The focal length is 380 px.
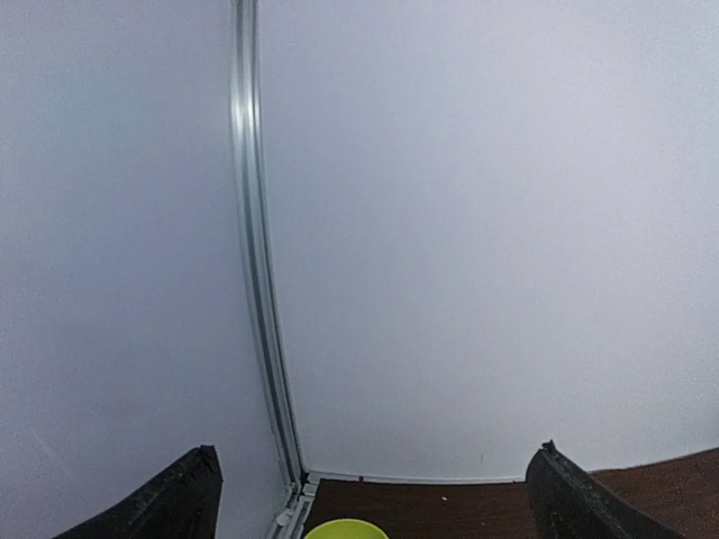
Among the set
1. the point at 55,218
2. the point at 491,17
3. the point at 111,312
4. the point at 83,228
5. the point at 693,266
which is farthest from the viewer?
the point at 693,266

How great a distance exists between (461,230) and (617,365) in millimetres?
312

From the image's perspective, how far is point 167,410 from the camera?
0.988ft

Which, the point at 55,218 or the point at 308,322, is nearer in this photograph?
the point at 55,218

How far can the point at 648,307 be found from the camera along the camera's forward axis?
1.440ft

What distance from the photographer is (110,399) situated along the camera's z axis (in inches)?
8.94

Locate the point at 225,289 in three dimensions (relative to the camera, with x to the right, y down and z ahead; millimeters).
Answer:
(-175, 10, 433)

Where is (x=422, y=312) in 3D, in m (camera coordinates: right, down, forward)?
(0.069, 0.042, 0.495)

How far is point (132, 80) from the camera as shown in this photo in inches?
9.28

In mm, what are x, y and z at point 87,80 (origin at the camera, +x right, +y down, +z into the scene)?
(-199, -141, 188)

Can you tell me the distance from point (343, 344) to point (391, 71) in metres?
0.370

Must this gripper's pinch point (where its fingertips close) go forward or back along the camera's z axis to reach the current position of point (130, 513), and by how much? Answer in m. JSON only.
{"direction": "back", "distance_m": 0.037}

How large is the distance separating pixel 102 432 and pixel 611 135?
0.614 m

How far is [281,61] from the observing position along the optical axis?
43.5cm

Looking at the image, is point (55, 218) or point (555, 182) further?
point (555, 182)

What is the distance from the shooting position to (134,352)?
0.261 metres

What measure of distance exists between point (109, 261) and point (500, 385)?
19.34 inches

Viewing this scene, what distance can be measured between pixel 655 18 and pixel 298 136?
53.3 centimetres

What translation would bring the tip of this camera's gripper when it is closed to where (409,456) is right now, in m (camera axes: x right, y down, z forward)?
(0.061, 0.226, 0.462)

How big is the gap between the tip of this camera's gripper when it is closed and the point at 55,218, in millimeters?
237

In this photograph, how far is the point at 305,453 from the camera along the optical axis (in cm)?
59.0

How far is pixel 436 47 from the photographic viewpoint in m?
0.403

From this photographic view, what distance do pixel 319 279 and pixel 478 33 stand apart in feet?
1.263

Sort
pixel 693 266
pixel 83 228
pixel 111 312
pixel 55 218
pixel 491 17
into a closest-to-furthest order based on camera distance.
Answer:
pixel 55 218, pixel 83 228, pixel 111 312, pixel 491 17, pixel 693 266

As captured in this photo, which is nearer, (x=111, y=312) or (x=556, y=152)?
(x=111, y=312)

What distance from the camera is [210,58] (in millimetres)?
356

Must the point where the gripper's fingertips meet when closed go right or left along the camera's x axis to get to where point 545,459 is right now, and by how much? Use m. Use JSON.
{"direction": "right", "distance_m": 0.045}
